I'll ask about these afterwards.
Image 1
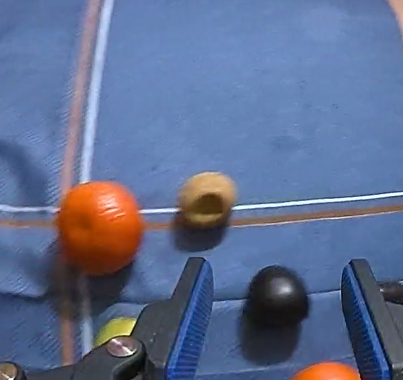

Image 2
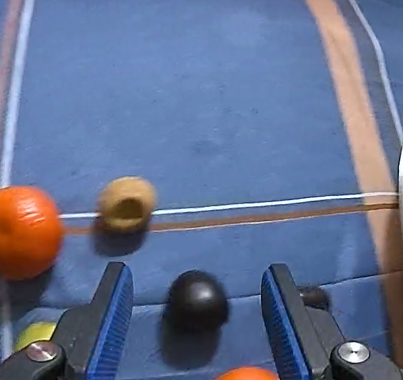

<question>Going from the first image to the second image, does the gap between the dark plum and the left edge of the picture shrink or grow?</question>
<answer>shrink</answer>
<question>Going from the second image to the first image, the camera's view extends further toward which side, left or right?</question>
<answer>left</answer>
